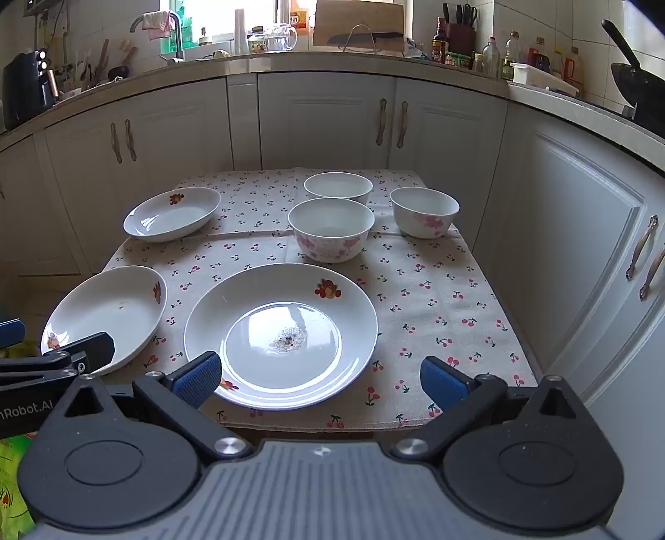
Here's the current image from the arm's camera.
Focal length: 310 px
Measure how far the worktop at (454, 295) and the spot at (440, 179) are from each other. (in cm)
roughly 67.9 cm
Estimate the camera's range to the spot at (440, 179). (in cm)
About 88.9 cm.
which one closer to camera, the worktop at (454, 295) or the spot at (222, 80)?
The worktop at (454, 295) is in front.
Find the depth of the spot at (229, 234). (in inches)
That's 17.9 in.
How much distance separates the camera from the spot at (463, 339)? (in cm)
Close to 29.7 cm.
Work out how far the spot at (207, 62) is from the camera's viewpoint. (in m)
Looks like 0.608 m.
